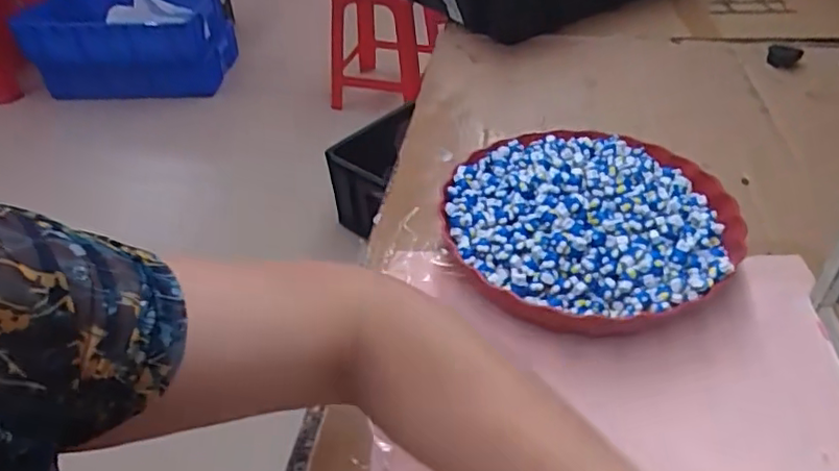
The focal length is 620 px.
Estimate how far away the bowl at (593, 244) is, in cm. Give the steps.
Edge pixels: (446, 233), (746, 233)
True size ≈ 25.4 cm
Size in the image = 746 − 446 = 300 px
Depth = focal length × true size ÷ size in the image = 620 × 25.4 ÷ 300 = 52.5 cm
